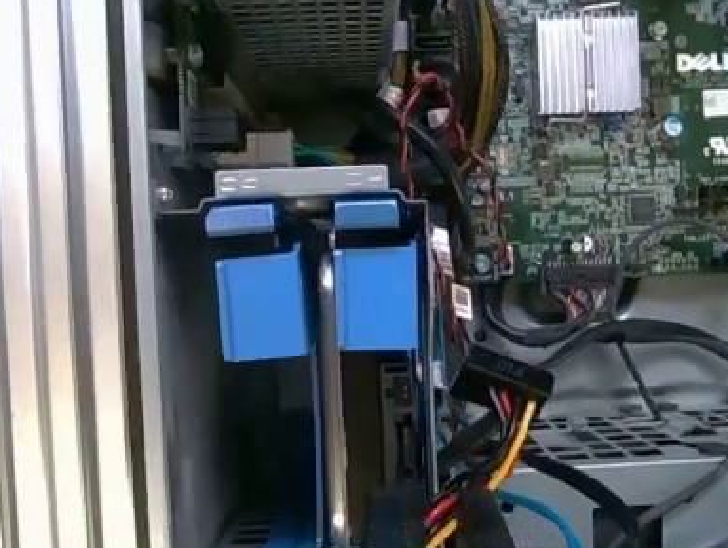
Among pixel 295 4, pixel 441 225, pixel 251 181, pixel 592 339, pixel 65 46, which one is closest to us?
pixel 251 181

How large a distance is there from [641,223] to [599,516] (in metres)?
0.14

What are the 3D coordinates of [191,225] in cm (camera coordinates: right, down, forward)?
(-4.6, -1.3, 20.0)

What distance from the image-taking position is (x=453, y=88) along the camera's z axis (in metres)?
0.27

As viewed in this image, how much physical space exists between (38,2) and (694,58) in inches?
11.85

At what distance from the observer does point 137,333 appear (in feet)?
0.60

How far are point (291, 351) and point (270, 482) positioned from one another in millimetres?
155

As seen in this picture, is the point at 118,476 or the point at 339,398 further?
the point at 118,476

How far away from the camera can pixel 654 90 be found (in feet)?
1.09

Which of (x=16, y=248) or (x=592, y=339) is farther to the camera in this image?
(x=16, y=248)

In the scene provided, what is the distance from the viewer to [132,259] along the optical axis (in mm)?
185

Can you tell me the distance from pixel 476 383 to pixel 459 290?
0.10 meters

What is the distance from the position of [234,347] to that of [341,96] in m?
0.16

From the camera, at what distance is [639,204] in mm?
331

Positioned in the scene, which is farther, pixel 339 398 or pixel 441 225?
pixel 441 225

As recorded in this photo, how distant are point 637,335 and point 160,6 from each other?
233 mm

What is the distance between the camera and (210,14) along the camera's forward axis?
0.22 m

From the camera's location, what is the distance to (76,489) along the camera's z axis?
35.9cm

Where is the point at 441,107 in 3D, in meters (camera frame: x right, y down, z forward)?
(0.028, -0.059, 0.268)

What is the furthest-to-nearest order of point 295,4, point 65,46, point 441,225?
point 65,46 → point 441,225 → point 295,4

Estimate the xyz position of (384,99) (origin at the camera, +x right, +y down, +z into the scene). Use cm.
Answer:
(0.9, -7.2, 31.4)

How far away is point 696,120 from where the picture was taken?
1.088ft

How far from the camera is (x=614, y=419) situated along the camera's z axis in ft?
1.07
